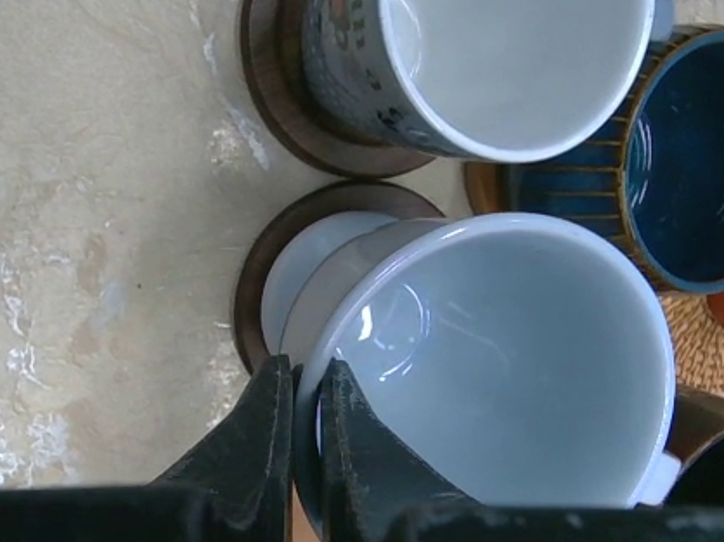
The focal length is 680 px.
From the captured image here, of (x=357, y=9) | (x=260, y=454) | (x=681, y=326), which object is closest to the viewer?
(x=260, y=454)

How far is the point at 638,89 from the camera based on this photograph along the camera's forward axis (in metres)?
0.19

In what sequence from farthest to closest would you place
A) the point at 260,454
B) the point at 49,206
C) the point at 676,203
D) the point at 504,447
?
1. the point at 676,203
2. the point at 49,206
3. the point at 504,447
4. the point at 260,454

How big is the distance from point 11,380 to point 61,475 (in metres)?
0.04

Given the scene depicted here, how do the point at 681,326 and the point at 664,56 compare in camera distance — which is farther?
the point at 681,326

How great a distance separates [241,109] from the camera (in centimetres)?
21.9

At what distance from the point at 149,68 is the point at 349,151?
0.225ft

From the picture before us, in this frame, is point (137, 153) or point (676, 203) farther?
point (676, 203)

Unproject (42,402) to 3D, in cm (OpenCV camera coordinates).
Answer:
(-10.3, 4.2, 21.0)

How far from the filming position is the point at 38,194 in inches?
7.87

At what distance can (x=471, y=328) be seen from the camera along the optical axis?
0.615ft

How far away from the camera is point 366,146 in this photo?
23.1cm

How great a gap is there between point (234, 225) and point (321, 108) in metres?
0.05

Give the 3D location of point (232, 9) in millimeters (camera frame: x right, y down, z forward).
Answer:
(-41, -82, 213)

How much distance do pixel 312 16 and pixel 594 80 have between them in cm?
7.4

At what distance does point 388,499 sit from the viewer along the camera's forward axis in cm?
7.4

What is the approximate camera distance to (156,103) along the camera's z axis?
8.22 inches

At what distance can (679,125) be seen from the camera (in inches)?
9.93

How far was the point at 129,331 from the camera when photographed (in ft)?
0.71

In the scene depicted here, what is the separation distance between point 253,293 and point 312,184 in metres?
0.04

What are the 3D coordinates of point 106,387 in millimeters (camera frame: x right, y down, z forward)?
(-84, 38, 218)

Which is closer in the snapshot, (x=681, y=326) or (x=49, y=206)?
(x=49, y=206)

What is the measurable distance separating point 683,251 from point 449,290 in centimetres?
9.8
